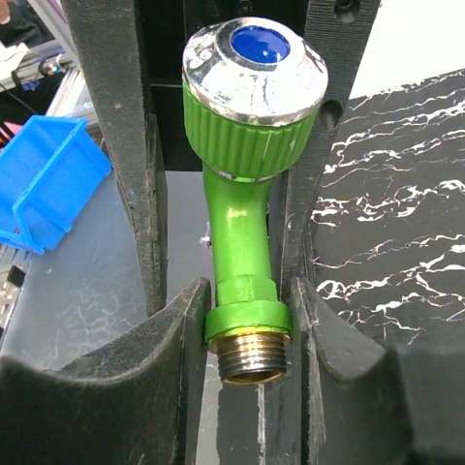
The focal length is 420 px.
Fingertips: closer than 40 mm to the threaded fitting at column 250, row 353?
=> Nope
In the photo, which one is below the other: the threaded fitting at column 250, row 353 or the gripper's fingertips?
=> The threaded fitting at column 250, row 353
